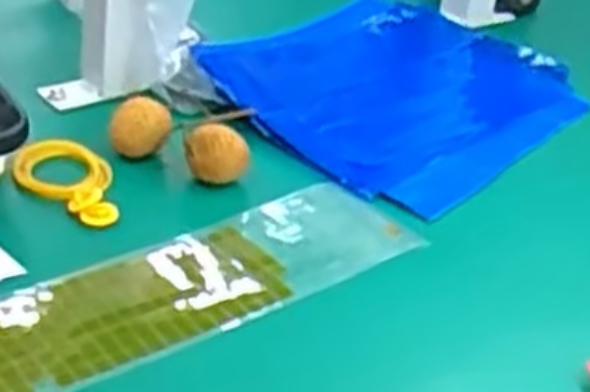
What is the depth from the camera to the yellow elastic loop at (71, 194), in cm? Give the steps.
Edge pixels: (12, 157), (118, 220)
True size across the line of sight ≈ 7.0 cm
Size in the image = sqrt((118 - 12)^2 + (220 - 157)^2) = 123 px
Focal length ≈ 1120 px
Distance from the camera = focal length * true size / size in the image = 1120 * 7.0 / 123 = 63.7 cm
